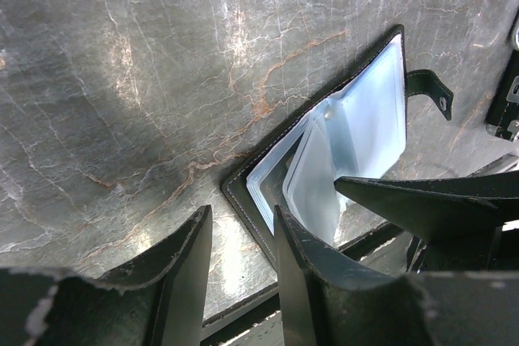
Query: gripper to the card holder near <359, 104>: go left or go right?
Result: right
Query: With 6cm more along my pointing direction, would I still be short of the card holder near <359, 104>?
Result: yep
